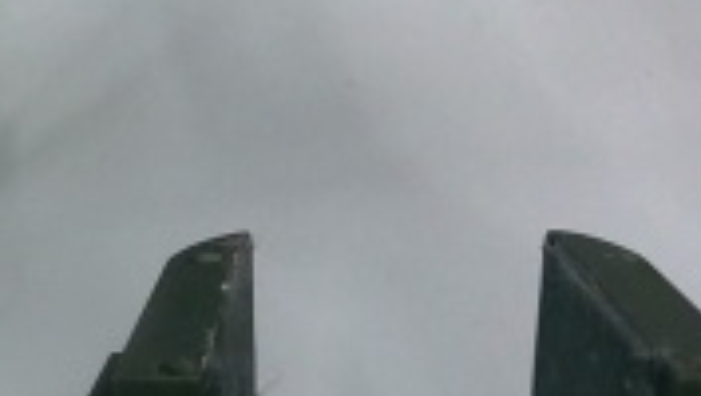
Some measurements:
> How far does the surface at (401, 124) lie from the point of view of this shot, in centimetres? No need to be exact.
About 29 centimetres.
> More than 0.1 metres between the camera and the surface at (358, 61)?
Yes
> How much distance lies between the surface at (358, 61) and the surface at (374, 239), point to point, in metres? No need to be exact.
Approximately 0.09 metres.
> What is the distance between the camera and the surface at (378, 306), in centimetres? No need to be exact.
About 24 centimetres from the camera.
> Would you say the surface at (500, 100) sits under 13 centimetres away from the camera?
No
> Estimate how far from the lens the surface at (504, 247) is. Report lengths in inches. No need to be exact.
Looks like 10 inches.
